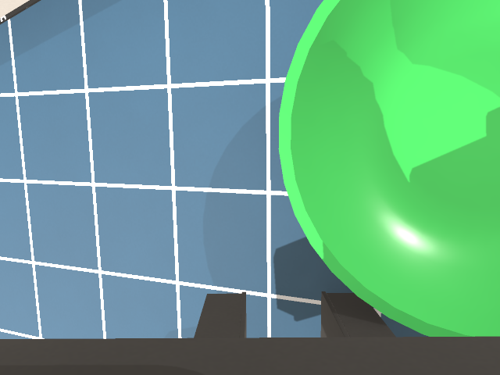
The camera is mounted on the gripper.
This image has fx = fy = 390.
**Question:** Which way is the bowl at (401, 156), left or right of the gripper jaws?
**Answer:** right

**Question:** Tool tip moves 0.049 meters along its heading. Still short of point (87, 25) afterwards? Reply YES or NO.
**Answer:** NO

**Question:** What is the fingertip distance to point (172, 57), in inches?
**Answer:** 4 inches

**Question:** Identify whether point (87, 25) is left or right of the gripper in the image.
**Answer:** left

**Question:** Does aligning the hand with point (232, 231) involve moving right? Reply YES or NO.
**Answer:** NO

